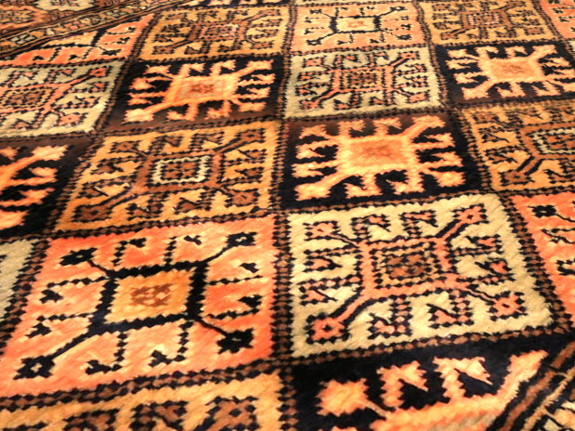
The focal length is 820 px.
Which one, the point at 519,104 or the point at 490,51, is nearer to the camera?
the point at 519,104

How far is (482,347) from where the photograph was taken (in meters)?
2.06

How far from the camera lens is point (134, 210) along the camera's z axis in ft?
8.42

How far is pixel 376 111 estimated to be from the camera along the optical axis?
3.25 meters

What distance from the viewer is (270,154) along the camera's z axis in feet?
9.57

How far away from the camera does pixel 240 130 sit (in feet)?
10.1

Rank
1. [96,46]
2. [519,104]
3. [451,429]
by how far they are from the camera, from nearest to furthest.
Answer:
[451,429] < [519,104] < [96,46]

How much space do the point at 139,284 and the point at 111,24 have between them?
217cm

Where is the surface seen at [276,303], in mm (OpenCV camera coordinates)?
(-29, 232, 2184)

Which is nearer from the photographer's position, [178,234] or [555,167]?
[178,234]

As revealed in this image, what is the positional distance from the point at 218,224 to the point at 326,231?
1.08 ft

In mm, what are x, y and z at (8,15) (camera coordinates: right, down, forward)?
(-1383, -994, 4094)

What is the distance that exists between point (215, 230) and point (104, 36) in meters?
1.79

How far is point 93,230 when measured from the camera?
2.46m

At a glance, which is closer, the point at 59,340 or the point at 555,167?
the point at 59,340

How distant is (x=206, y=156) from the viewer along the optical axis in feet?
9.45

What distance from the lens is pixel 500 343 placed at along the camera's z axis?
2070mm

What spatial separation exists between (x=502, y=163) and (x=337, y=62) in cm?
108

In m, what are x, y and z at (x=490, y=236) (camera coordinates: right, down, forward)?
(0.62, 0.06, 2.50)

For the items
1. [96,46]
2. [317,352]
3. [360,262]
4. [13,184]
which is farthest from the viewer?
[96,46]

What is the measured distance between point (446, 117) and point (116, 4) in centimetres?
199

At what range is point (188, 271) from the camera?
90.6 inches

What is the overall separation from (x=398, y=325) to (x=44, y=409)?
0.88m
